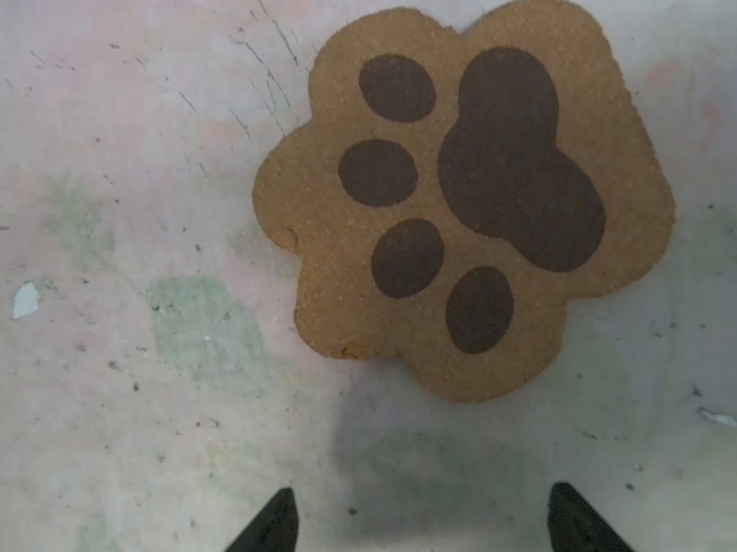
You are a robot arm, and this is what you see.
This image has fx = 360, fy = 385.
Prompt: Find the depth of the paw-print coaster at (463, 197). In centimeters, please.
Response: 11cm

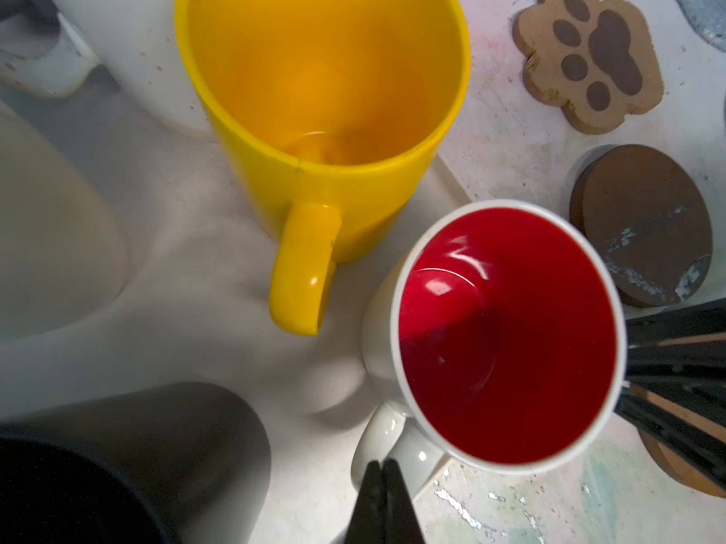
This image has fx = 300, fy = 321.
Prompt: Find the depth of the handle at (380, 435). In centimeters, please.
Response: 12cm

